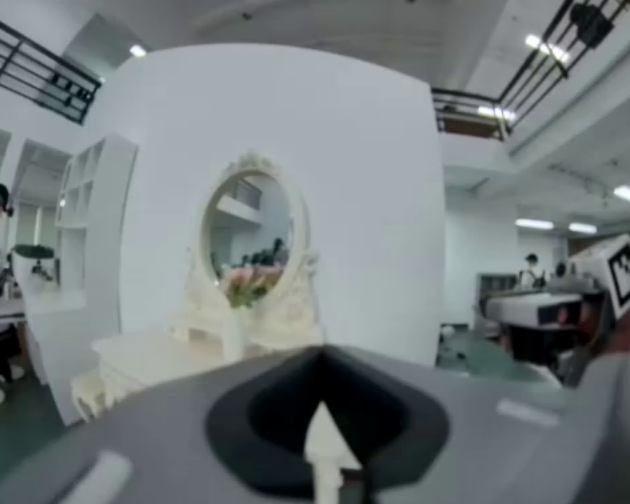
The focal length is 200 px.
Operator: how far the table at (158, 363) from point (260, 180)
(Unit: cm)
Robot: 82.0
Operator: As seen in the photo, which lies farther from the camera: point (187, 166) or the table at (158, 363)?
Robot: point (187, 166)
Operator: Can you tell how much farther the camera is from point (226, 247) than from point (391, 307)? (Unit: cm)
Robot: 16.9
